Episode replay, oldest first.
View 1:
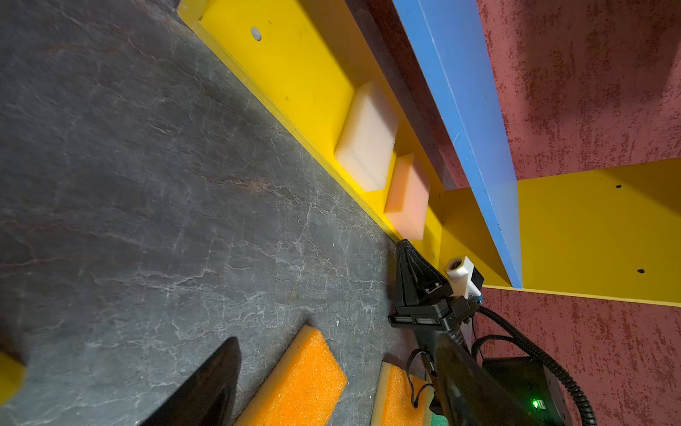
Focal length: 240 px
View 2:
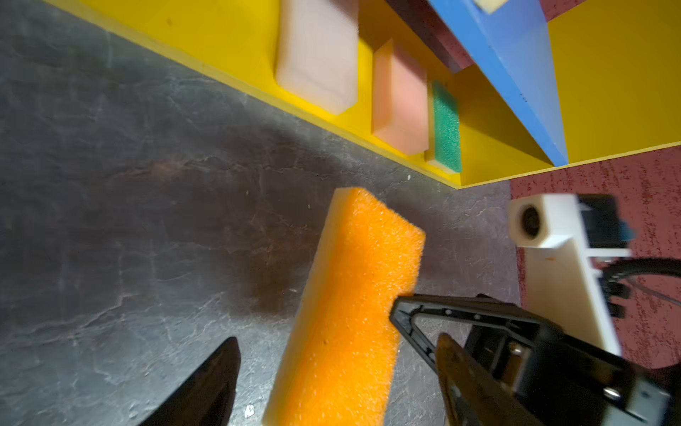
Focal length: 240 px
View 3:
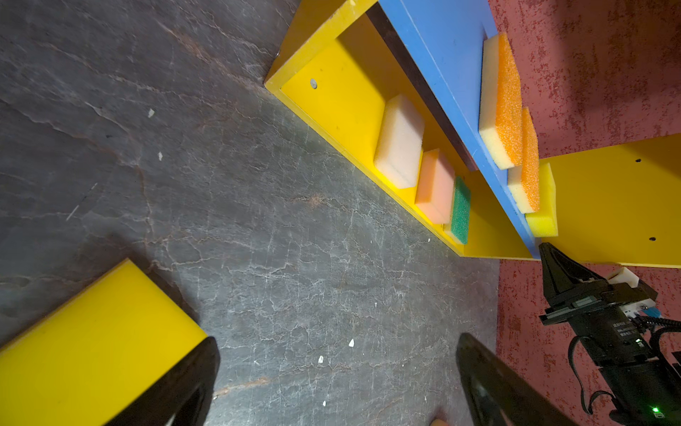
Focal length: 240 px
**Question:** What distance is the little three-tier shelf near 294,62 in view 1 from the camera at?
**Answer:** The little three-tier shelf near 294,62 in view 1 sits about 233 mm away.

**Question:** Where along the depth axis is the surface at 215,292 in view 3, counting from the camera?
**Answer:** Approximately 194 mm.

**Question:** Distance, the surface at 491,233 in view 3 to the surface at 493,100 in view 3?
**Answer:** Just about 346 mm.

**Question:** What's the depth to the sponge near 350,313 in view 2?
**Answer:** I'd say 126 mm.

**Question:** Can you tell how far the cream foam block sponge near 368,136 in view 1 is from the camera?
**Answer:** Depth: 271 mm.

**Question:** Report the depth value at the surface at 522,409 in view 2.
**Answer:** Somewhere near 60 mm.

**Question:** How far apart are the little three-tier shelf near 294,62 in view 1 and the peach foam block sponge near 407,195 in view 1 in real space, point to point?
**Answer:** Best guess: 203 mm.

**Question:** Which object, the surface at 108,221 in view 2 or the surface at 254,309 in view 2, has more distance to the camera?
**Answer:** The surface at 254,309 in view 2 lies farther out.

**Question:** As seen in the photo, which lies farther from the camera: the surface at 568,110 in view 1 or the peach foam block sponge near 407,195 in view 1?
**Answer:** My answer is the surface at 568,110 in view 1.

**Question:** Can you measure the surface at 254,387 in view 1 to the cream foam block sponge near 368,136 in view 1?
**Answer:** Roughly 246 mm.

